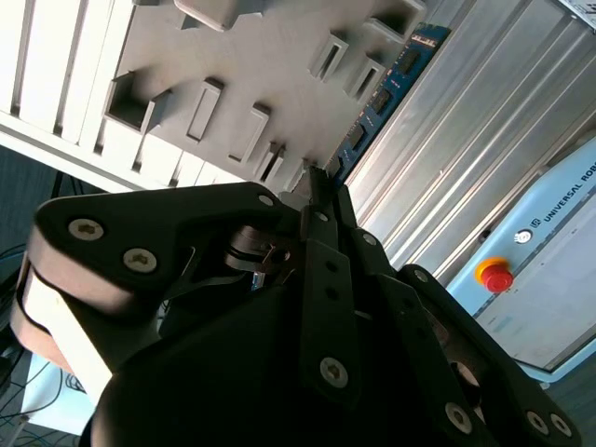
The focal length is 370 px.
Say which is more distant from the camera: the light blue teach pendant near 559,280 or the holder plate near 271,56. -> light blue teach pendant
will need to grip the round red button near 494,276, how wide is it
[cm] Round it. Just the number. -> 3
Let me know the depth of the ram near 386,93. [cm] Round it. Just the number. -> 14
How far does the camera sit from the round red button near 494,276 (cm)? Round it. Just the number. -> 37
